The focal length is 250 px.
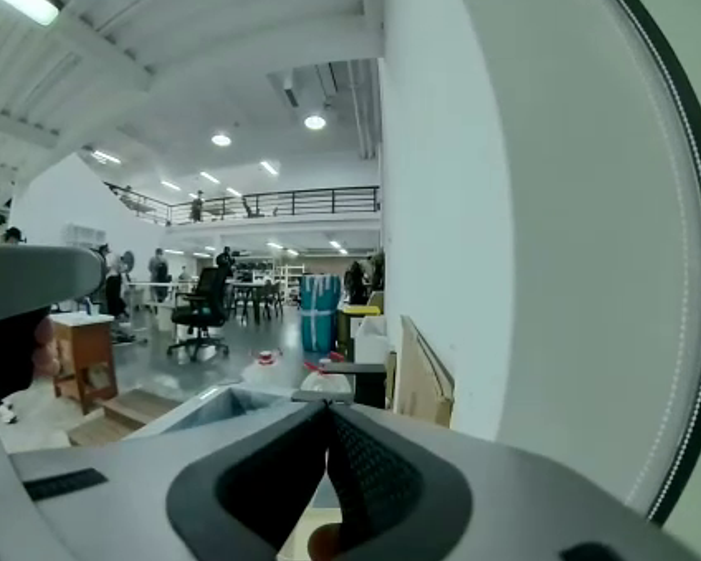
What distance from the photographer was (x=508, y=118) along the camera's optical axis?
130 mm

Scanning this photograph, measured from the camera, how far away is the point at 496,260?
0.506ft

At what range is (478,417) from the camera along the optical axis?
0.17 meters

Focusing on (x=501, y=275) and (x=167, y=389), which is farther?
(x=167, y=389)

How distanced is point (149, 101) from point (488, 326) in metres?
2.77

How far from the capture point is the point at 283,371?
1286mm

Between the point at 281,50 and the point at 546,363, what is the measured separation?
2144 millimetres

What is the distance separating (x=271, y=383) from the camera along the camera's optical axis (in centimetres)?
119.7

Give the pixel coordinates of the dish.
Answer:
(300, 540)

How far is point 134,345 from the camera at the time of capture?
243.8cm

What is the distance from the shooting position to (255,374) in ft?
3.94

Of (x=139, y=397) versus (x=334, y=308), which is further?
(x=334, y=308)

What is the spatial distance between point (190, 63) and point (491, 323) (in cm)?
250.1

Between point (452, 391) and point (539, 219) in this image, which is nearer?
point (539, 219)

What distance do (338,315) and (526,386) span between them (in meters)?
2.89

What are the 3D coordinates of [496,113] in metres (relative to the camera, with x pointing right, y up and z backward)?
(0.097, 0.108, -0.132)

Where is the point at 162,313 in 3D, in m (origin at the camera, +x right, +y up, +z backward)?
(-2.787, -0.515, -3.126)

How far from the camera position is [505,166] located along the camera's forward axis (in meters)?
0.13
